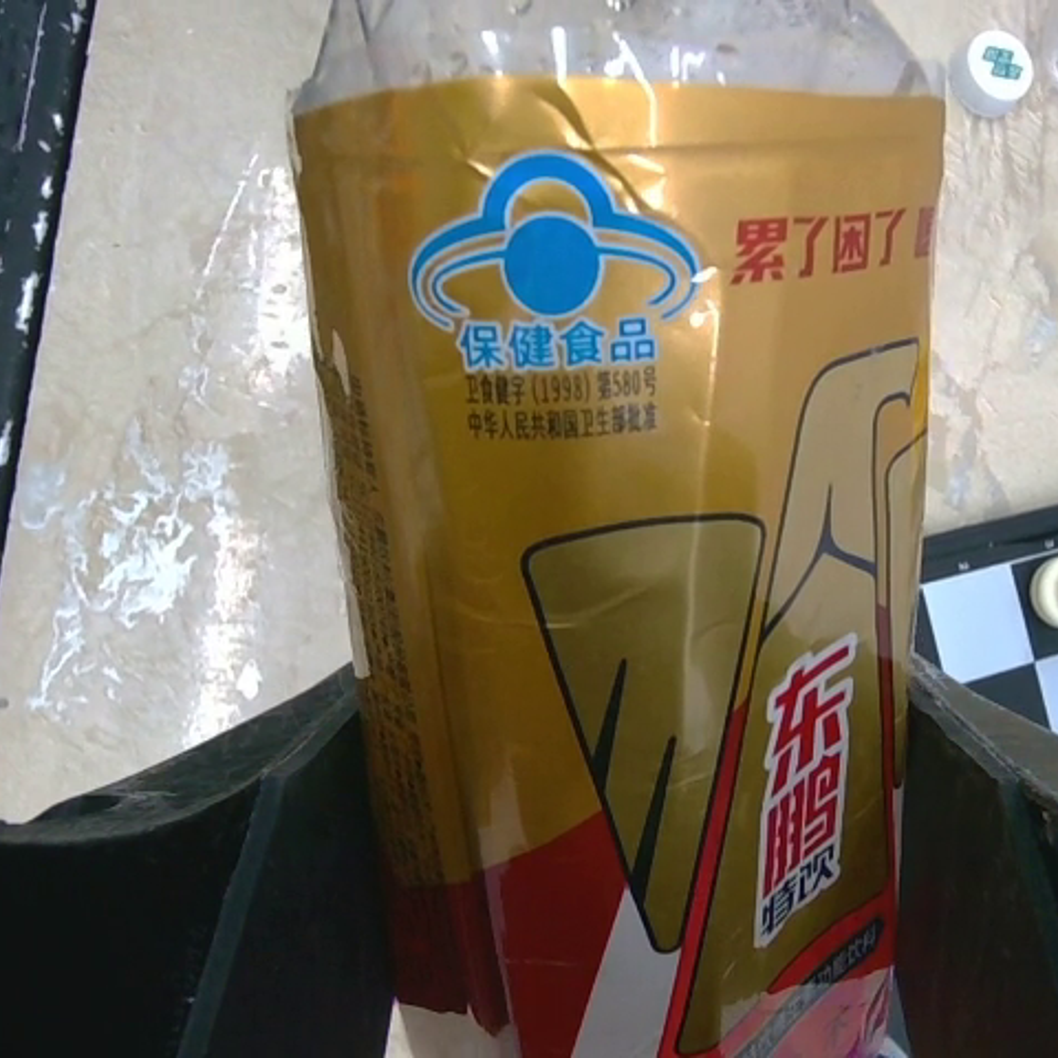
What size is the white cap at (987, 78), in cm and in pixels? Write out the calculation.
Physical size ≈ 3.4 cm
Edge pixels: (963, 103), (1024, 42)
Size in the image = sqrt((1024 - 963)^2 + (103 - 42)^2) = 86 px
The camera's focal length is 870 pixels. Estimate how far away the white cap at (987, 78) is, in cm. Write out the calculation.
Distance = focal length * physical size / size in the image = 870 * 3.4 / 86 = 34.4 cm
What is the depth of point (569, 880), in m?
0.08
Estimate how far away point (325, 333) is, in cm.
7.3
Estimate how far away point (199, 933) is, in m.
0.07
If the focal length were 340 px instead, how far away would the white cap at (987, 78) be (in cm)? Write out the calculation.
Distance = focal length * physical size / size in the image = 340 * 3.4 / 86 = 13.4 cm
